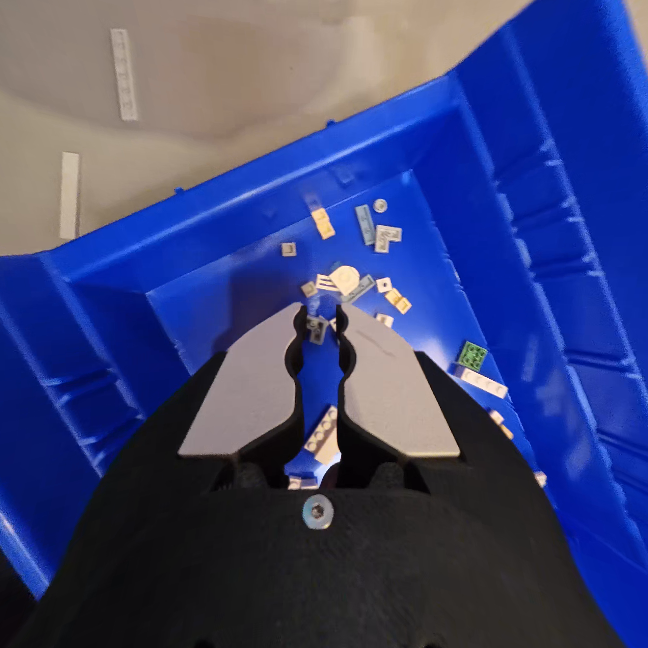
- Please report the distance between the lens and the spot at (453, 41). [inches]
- The spot at (453, 41) sits 6.9 inches from the camera.
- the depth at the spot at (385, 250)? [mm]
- From the lens, the spot at (385, 250) is about 171 millimeters away.
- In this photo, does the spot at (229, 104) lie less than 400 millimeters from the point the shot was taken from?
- Yes.
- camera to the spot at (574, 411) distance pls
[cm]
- From the lens, the spot at (574, 411) is about 14.7 centimeters away.
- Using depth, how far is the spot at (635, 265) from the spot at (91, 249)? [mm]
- As the crow flies, the spot at (635, 265) to the spot at (91, 249) is 206 millimeters.
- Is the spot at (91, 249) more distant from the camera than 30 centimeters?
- No.
